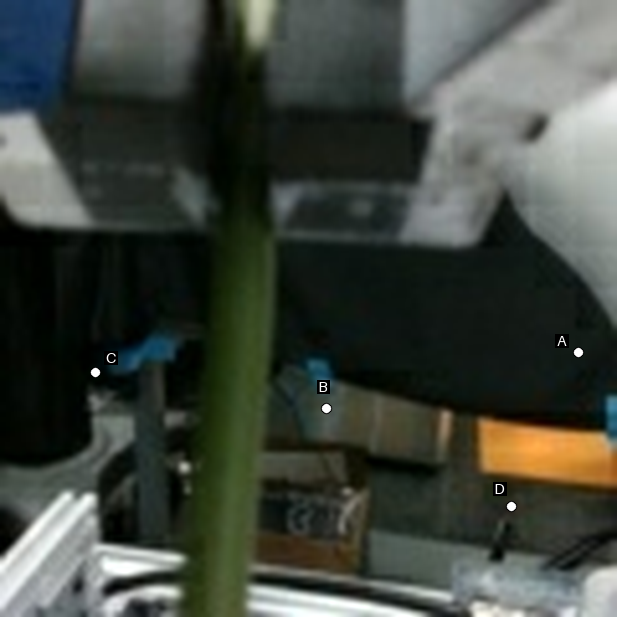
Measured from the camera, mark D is 2.01 m away.
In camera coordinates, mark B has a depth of 2.18 m.
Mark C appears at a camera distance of 1.21 m.
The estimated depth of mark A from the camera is 0.99 m.
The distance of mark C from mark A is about 0.70 m.
